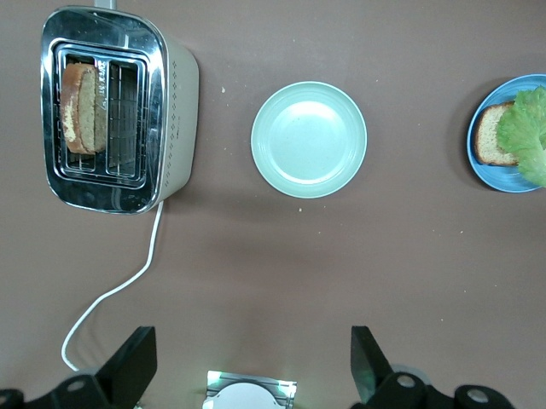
Q: Before I do anything, I need to know how wide the blue plate at column 308, row 141 is. Give it in cm.
A: roughly 20 cm
Q: Say which is nearer to the lens: the bread at column 488, row 152 or the toaster at column 147, row 87.
A: the toaster
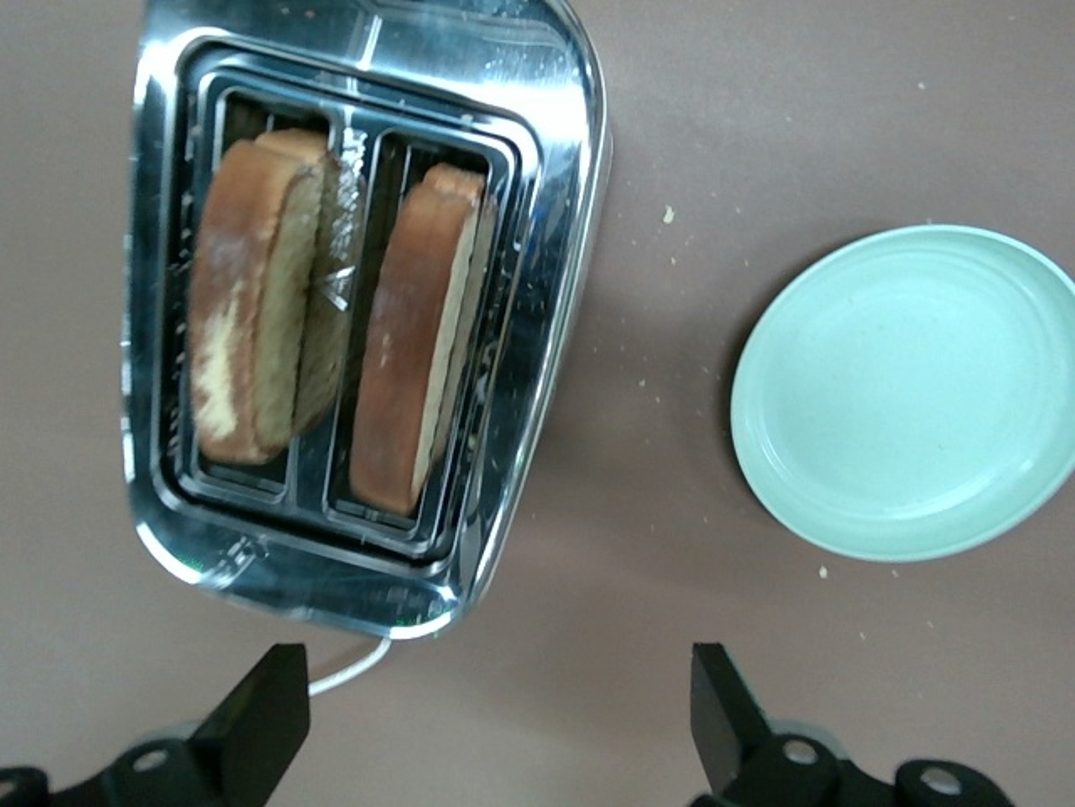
Q: Say which is nearer to the lens: the mint-green plate at column 904, row 390 or the slice at column 262, row 202.
A: the slice
